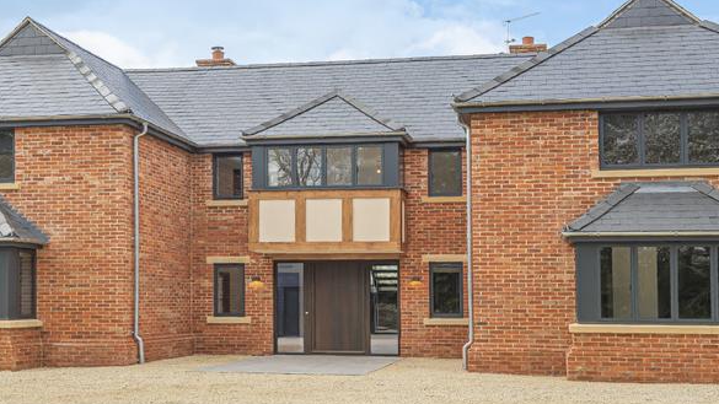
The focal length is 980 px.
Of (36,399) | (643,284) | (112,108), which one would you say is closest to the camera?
(36,399)

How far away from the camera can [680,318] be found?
48.2ft

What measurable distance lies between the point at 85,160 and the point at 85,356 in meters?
3.52

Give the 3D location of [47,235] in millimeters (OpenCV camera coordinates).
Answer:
(-5643, 601, 17763)

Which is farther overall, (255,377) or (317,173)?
(317,173)

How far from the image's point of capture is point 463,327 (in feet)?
63.6

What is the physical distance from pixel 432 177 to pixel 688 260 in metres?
6.35

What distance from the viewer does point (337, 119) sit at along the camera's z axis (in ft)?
63.2

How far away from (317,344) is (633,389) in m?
8.15

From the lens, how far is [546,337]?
1582 centimetres

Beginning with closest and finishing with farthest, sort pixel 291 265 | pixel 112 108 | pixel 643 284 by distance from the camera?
pixel 643 284 < pixel 112 108 < pixel 291 265

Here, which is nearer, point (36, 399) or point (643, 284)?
point (36, 399)

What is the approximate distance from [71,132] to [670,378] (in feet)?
36.2

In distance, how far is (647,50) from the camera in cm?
1669

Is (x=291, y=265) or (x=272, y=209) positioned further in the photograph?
(x=291, y=265)

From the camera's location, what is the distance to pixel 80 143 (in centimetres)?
1777

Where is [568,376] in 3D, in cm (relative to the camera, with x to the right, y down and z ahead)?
(317, 265, 1490)

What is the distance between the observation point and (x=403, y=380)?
1491cm

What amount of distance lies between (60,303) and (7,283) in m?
1.18

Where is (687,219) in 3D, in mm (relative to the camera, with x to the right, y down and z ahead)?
(4884, 257, 14628)

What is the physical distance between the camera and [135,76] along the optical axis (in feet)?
76.8

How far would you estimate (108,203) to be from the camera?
57.7ft

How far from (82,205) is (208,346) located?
4468 mm
